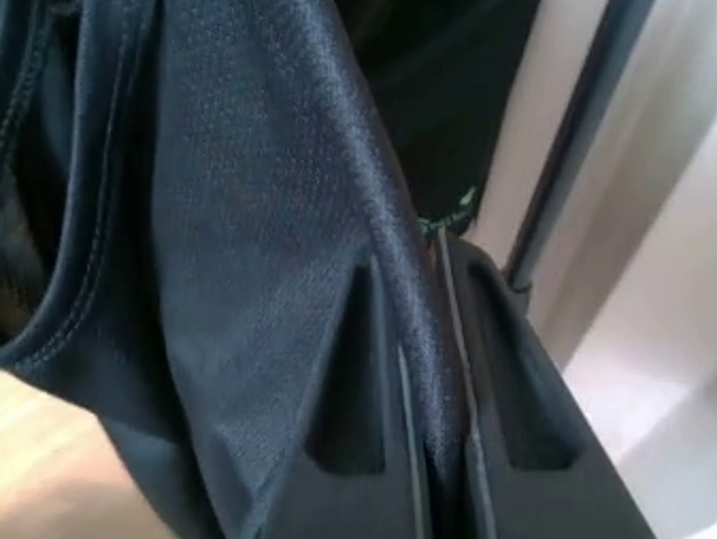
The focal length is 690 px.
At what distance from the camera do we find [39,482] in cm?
110.2

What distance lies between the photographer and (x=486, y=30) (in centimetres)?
58.0

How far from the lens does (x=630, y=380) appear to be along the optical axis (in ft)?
2.67

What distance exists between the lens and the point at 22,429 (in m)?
1.15

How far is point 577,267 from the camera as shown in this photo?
0.78 m

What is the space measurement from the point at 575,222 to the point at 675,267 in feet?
0.43

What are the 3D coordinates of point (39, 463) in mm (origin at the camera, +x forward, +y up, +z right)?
(1121, -319, -525)

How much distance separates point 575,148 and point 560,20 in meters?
0.26

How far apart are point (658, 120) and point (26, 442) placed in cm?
106.6

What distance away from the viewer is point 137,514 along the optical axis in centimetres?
108.0

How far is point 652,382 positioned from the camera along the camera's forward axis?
78.7cm

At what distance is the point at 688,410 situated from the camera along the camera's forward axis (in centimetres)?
76.9

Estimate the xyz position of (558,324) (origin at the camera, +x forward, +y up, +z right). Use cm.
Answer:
(85.6, -7.0, 25.0)

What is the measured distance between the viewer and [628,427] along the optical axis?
2.907 ft

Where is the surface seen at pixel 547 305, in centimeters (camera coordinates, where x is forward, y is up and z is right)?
(85.7, -4.6, 23.6)
